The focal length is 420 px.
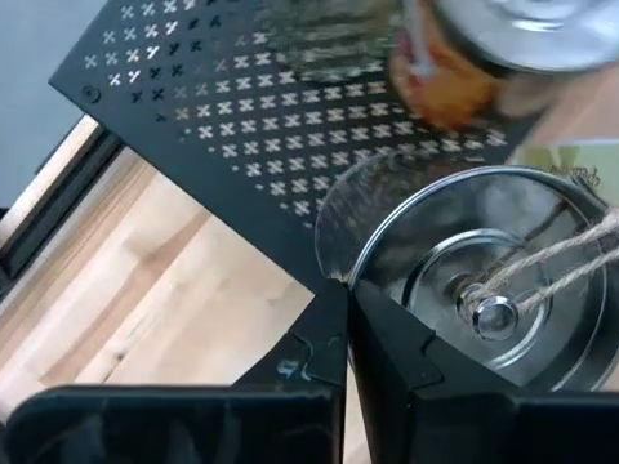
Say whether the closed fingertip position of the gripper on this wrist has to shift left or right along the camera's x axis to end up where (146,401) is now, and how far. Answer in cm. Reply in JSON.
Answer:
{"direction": "left", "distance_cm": 2.4}

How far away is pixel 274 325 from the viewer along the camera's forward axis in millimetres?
353

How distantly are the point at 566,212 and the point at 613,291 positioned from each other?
29 millimetres

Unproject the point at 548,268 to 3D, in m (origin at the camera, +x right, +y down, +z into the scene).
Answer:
(0.066, 0.010, 0.115)

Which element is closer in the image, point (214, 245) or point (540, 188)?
point (540, 188)

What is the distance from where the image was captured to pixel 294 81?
21.6 centimetres

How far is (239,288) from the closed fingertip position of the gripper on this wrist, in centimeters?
25.6

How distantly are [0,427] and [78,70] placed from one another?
325 millimetres

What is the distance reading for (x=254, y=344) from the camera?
1.161 ft

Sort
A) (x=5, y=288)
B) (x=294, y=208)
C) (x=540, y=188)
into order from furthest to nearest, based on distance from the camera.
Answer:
(x=5, y=288)
(x=294, y=208)
(x=540, y=188)

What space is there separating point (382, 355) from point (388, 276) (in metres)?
0.045

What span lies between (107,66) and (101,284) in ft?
0.675

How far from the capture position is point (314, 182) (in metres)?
0.216

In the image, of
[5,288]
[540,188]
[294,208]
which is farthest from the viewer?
[5,288]

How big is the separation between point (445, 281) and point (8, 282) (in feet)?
1.202

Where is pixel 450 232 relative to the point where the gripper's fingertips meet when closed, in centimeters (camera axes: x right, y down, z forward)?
(2.8, -2.0, 0.4)

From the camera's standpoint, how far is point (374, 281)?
0.114m

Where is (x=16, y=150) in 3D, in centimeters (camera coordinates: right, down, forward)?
(-81.7, -22.8, 115.2)

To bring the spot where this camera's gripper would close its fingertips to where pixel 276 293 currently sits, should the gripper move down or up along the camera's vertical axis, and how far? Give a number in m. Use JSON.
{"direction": "down", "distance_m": 0.032}

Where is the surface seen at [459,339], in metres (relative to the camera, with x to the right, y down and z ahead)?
(0.042, 0.030, 0.117)

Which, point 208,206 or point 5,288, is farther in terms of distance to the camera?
point 5,288

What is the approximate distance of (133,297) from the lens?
0.357 m

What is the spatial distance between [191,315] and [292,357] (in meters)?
0.309

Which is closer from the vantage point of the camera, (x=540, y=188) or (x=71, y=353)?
(x=540, y=188)

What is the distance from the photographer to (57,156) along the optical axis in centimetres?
34.4

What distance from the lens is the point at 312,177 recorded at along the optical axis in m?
0.216

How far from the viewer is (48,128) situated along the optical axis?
115.1cm
